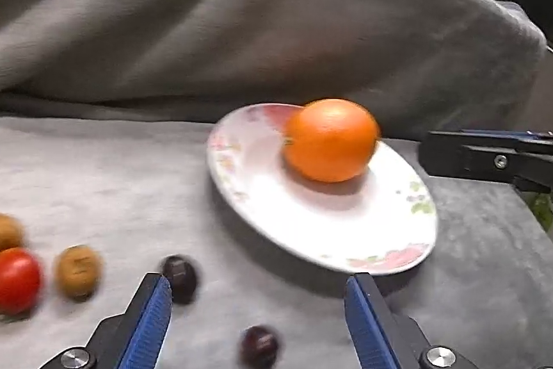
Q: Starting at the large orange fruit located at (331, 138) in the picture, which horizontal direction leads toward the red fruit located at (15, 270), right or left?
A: left
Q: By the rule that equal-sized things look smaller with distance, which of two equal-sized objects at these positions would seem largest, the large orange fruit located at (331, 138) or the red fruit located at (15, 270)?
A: the red fruit
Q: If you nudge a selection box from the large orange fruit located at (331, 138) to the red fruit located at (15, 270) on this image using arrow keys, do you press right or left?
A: left
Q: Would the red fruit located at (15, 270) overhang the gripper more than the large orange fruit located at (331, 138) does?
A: no
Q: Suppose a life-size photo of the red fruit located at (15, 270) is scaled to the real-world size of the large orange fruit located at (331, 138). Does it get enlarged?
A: yes
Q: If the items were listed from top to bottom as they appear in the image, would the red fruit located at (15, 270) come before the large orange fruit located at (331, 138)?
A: no
